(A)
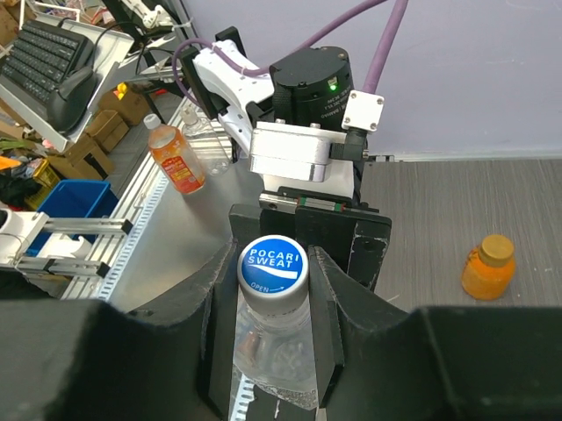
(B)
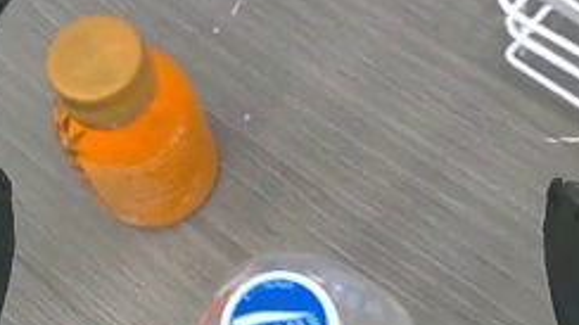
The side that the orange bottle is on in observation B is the left.
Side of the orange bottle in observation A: right.
